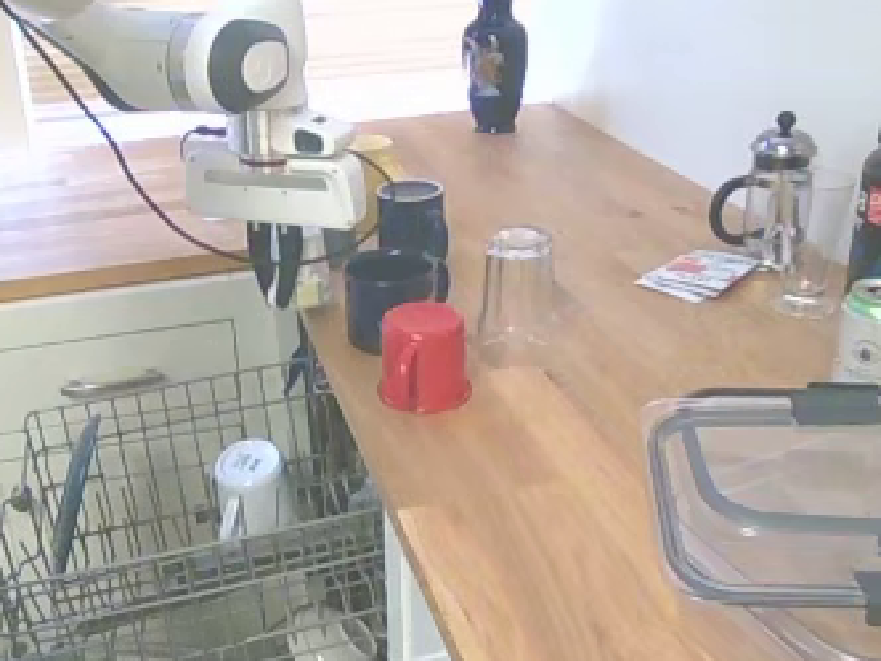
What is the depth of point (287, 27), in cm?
100.3
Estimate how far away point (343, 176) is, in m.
1.030
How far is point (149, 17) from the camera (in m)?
0.968
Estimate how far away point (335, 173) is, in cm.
103.0
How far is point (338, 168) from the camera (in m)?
1.027
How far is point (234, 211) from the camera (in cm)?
110.0
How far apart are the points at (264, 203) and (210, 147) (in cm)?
8.1
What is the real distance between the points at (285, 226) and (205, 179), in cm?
10.0
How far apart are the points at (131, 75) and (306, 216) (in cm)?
22.7
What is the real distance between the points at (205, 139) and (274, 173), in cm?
9.1
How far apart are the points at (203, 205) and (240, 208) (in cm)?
4.5
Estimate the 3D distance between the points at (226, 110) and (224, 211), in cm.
18.0
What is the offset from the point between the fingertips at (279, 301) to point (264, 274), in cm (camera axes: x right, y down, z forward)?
-1.6, -2.9, -1.7
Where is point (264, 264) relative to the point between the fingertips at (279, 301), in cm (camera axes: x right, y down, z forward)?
-1.6, -4.0, -2.1
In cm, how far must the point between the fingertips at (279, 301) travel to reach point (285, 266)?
4.9
